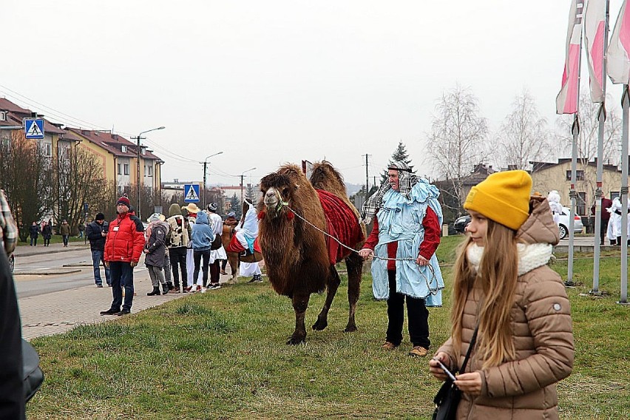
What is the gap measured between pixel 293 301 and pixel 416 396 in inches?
124

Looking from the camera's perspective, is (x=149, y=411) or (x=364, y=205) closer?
(x=149, y=411)

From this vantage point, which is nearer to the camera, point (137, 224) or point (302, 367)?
point (302, 367)

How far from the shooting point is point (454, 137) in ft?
193

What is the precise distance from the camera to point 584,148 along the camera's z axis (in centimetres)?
5803

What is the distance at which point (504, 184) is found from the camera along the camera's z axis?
360 centimetres

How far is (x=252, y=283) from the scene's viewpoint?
20.6m

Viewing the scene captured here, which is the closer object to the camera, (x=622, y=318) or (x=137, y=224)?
(x=622, y=318)

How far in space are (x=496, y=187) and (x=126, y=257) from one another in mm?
10778

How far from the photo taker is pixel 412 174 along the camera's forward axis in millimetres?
9484

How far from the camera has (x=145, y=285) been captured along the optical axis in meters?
21.8

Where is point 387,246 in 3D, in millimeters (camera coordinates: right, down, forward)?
(873, 443, 9398)

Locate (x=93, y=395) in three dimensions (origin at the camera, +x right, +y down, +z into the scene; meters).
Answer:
(-2.05, 1.72, 7.18)

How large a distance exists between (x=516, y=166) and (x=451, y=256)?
2244 inches

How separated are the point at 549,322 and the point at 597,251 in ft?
36.1

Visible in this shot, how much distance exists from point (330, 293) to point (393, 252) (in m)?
2.35

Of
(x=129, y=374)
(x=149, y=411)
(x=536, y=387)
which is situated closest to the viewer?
(x=536, y=387)

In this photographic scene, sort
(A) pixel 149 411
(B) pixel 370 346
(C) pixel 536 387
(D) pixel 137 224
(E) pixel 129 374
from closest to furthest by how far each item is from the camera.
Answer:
(C) pixel 536 387 < (A) pixel 149 411 < (E) pixel 129 374 < (B) pixel 370 346 < (D) pixel 137 224

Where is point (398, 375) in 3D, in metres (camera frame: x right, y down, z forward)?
(0.88, 1.74, 8.16)

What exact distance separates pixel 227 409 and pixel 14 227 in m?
4.32

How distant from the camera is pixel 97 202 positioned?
67.5 m

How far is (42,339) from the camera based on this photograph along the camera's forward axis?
410 inches

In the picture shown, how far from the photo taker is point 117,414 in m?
6.59
